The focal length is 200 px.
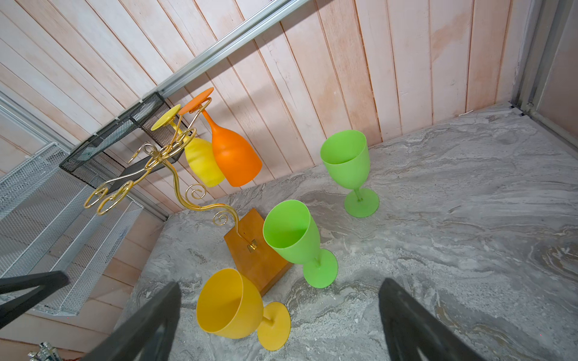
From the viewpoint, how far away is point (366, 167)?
0.358 metres

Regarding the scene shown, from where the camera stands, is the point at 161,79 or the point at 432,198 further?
the point at 161,79

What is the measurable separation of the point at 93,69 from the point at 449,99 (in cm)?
87.2

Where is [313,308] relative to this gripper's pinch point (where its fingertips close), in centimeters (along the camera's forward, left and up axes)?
(28.7, -6.9, -18.0)

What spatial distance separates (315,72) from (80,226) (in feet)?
2.705

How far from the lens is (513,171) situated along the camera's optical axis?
1.175 ft

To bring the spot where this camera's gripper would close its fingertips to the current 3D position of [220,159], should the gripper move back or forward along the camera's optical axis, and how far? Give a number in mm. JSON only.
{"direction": "forward", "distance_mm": 294}

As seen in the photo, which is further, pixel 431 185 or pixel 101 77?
pixel 101 77

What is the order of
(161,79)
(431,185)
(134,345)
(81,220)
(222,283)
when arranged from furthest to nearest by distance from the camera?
(81,220) → (161,79) → (431,185) → (222,283) → (134,345)

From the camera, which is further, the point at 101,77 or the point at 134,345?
the point at 101,77

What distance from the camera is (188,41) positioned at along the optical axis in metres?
0.471

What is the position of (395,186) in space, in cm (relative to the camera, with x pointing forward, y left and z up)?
(45.1, -26.4, -1.7)

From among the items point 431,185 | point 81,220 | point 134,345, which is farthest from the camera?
point 81,220

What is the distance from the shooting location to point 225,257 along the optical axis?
577 millimetres

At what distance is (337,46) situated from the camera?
1.422 feet

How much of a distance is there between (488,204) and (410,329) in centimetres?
41.5

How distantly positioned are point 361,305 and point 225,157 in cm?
34.4

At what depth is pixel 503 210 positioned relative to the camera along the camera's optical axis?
1.089 ft

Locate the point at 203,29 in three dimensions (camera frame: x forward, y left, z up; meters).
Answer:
(0.451, 0.163, 0.311)

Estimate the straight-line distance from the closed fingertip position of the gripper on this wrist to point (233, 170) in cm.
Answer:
31.9

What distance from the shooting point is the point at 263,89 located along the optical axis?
0.519 metres

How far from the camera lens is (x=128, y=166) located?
0.688 m

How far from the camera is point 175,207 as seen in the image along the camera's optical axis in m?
0.880

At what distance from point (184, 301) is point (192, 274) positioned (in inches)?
2.67

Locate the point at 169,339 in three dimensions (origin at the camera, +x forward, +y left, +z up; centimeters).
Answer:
(8.6, 4.6, -6.4)

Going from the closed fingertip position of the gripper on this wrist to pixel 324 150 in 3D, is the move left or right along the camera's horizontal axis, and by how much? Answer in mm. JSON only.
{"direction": "right", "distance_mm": 90}

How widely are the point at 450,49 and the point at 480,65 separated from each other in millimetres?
72
